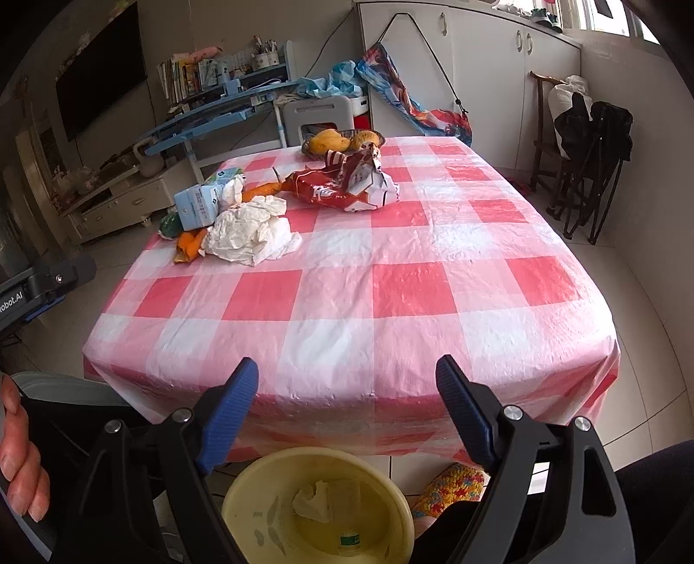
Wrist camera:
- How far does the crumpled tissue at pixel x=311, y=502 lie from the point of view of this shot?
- 34.0 centimetres or so.
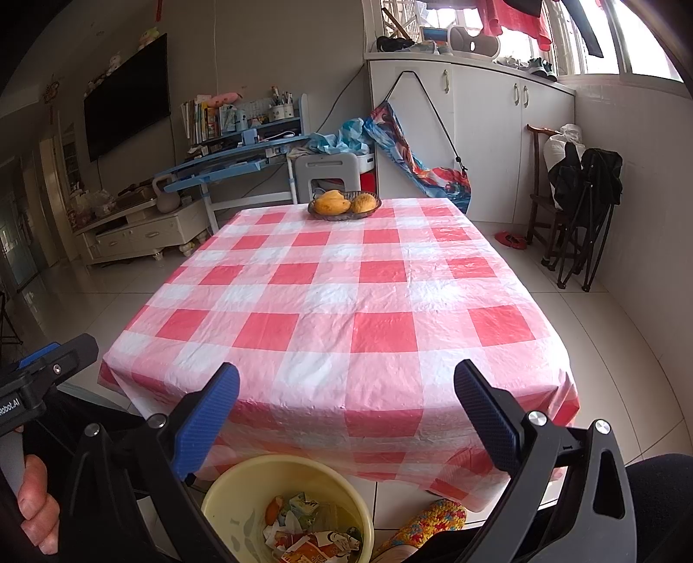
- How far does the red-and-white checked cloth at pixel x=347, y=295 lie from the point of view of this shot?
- 28.8 centimetres or so.
